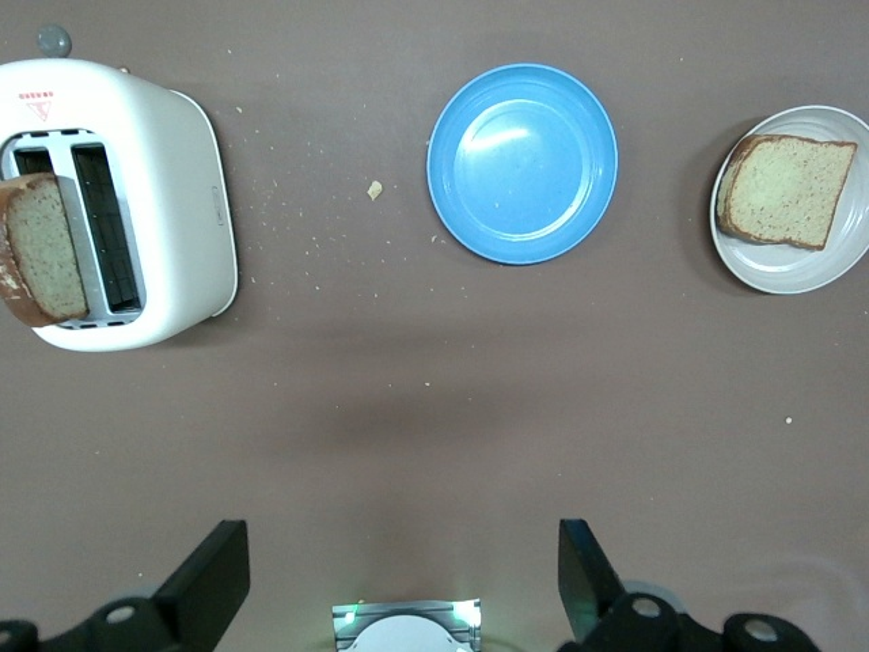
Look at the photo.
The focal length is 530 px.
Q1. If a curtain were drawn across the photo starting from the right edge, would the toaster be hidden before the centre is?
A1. no

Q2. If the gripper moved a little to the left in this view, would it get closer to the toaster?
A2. yes

